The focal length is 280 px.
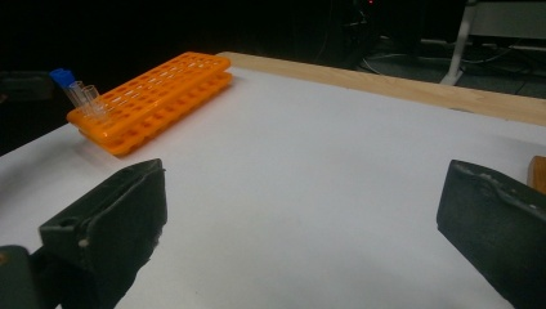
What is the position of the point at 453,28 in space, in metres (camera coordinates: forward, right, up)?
(1.727, 1.128, 0.779)

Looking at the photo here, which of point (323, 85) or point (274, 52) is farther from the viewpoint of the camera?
point (274, 52)

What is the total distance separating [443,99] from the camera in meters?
0.405

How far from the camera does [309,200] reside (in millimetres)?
280

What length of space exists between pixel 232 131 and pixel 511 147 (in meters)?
0.323

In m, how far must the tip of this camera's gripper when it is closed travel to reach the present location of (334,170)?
0.203

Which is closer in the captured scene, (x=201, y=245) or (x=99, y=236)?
(x=99, y=236)

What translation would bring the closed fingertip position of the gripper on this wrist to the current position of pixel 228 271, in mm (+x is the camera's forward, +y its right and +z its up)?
(124, -46, -93)

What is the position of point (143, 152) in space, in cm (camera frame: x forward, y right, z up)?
(39.0, -18.0, 0.2)

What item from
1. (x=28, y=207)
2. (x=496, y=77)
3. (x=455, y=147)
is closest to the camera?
(x=455, y=147)

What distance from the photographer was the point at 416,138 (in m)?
0.324

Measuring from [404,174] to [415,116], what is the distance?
10.7 centimetres

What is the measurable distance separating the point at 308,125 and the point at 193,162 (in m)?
0.158

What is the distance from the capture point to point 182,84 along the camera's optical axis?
43.1 centimetres

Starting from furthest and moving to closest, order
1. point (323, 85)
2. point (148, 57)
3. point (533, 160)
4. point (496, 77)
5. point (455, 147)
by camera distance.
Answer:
1. point (496, 77)
2. point (148, 57)
3. point (323, 85)
4. point (455, 147)
5. point (533, 160)

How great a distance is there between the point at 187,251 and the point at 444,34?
6.892ft

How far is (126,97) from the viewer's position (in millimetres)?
428

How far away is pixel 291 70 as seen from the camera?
559mm

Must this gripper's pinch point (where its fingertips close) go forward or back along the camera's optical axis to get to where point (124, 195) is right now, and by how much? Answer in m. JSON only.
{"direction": "back", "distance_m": 0.045}

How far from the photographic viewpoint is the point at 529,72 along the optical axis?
1.468 metres

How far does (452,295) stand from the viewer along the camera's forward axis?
0.195 meters

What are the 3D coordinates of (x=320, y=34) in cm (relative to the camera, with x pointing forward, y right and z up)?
(151.3, 25.8, 65.1)

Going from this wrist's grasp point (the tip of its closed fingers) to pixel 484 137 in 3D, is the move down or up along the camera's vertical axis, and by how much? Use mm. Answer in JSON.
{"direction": "up", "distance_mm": 25}

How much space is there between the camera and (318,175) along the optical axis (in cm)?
30.3

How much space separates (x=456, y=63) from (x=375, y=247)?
1609 mm

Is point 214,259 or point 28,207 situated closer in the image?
point 214,259

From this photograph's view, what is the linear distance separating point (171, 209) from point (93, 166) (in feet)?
0.545
